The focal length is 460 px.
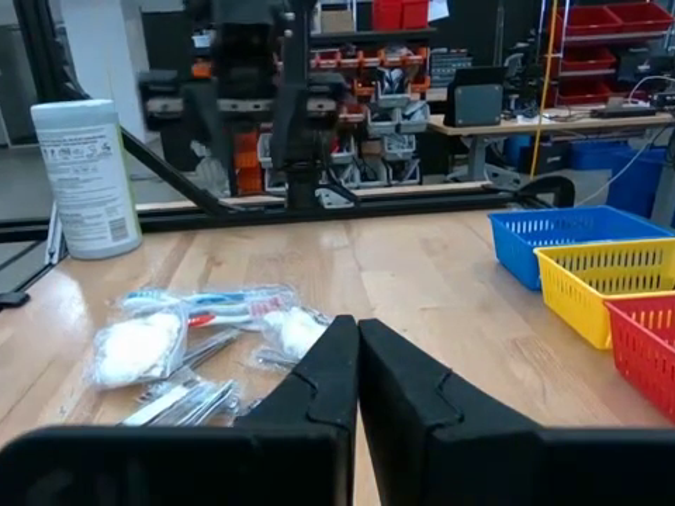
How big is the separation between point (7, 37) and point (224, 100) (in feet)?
17.192

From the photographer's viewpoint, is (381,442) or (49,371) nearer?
(381,442)

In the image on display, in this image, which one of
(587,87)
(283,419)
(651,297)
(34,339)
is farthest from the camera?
(587,87)

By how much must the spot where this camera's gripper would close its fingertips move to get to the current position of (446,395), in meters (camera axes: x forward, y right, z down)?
(-0.043, 0.012, 0.002)

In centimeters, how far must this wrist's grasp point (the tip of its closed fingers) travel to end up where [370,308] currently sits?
36.9

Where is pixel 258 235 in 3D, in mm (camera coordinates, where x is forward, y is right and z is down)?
(695, -124, -27)

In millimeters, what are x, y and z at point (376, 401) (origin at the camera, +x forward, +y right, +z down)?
(84, 7, 27)

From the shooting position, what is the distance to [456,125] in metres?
2.220

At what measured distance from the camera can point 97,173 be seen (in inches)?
22.99

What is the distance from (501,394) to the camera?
0.347 m

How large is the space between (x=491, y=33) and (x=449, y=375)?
4651 mm

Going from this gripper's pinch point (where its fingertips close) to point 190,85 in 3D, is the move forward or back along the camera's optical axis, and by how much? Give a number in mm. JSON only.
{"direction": "forward", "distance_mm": 263}

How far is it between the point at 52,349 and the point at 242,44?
333mm

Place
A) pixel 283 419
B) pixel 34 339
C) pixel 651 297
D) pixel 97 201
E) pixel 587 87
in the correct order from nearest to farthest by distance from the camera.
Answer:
1. pixel 283 419
2. pixel 651 297
3. pixel 34 339
4. pixel 97 201
5. pixel 587 87

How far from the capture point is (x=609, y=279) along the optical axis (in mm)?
476

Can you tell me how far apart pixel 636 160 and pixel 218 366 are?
10.999ft

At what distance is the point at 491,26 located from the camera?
4.059 meters

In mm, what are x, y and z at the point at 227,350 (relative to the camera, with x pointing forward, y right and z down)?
(405, -100, 88)

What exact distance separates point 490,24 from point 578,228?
162.72 inches

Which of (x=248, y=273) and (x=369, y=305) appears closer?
(x=369, y=305)

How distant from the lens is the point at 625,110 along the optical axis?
2408mm

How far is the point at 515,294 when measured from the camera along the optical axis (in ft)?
1.616

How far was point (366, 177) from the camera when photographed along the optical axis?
7.900 feet

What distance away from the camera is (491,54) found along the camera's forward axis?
13.537 feet

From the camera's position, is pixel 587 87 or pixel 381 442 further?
pixel 587 87

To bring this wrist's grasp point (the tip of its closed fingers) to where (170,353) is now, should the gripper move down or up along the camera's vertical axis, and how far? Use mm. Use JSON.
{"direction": "down", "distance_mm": 62}

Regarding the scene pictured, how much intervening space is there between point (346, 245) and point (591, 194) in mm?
3339
